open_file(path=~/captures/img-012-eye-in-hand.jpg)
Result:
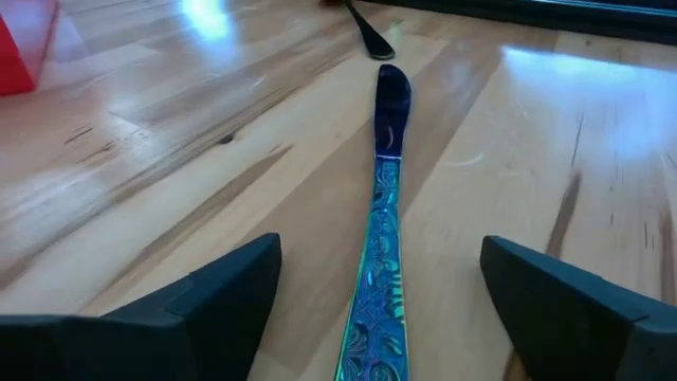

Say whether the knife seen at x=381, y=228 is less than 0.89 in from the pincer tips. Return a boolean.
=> True
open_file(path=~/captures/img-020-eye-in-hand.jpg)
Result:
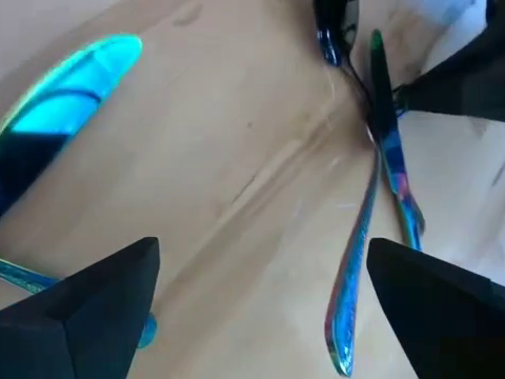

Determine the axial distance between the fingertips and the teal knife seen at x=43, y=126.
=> 1.1 in
